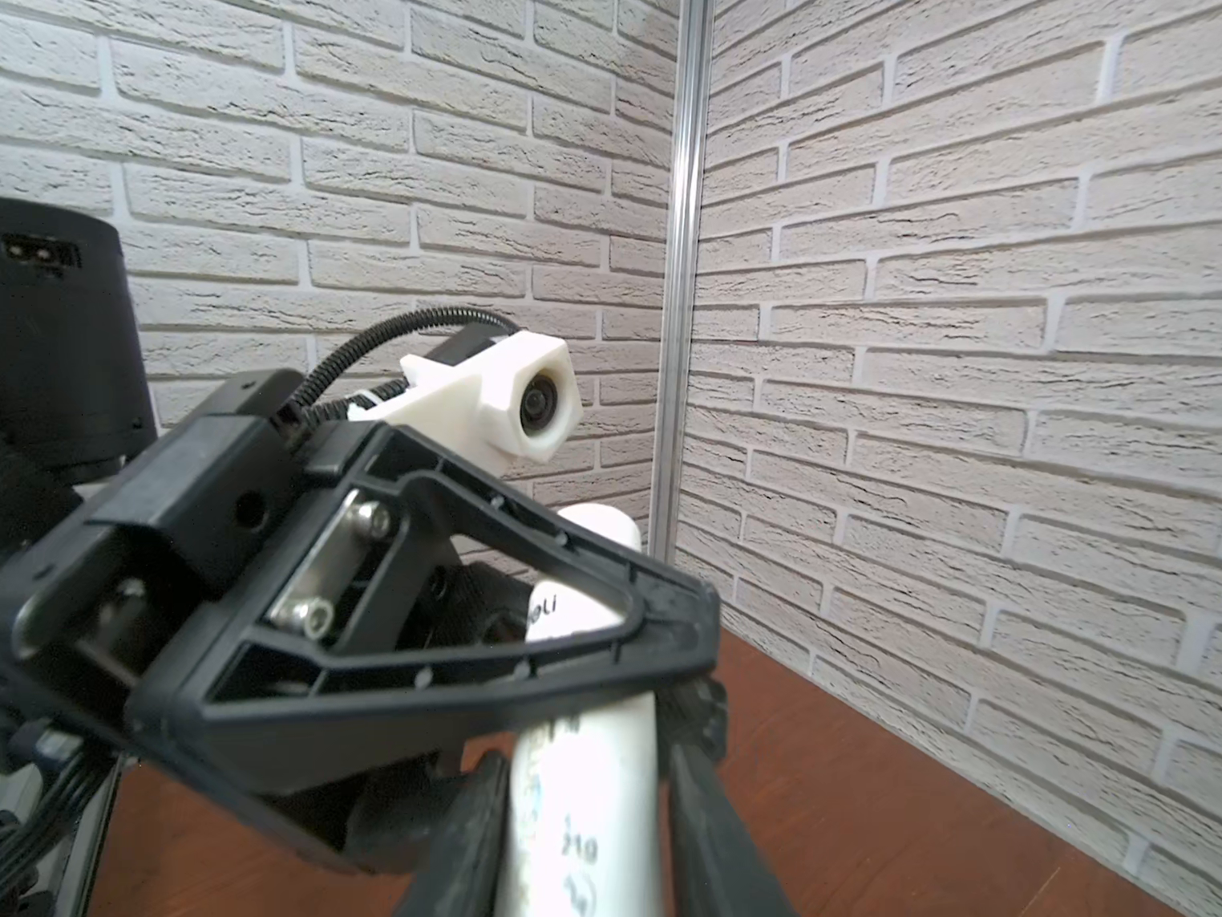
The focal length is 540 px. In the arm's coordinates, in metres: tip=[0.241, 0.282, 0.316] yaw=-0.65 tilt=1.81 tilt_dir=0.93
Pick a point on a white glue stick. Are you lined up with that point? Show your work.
White glue stick: at (576, 904)
Going straight down, the gripper lands at: (584, 778)
Offset right in the image ≈ -0.001 m
Offset up in the image ≈ -0.022 m
Image right, in the arm's axes = (cos(yaw), sin(yaw)) = (cos(-0.65), sin(-0.65)) = (0.796, -0.605)
Image up, in the arm's axes = (-sin(yaw), cos(yaw)) = (0.605, 0.796)
Move = offset right * image right + offset up * image up = -0.001 * (0.796, -0.605) + (-0.022) * (0.605, 0.796) = (-0.014, -0.017) m
Goal = tip + move = (0.241, 0.282) + (-0.014, -0.017) = (0.227, 0.265) m
Length of the move = sqrt((-0.014)^2 + (-0.017)^2) = 0.022 m
Lined up (within 0.02 m)? 0.022 >= 0.02, so no
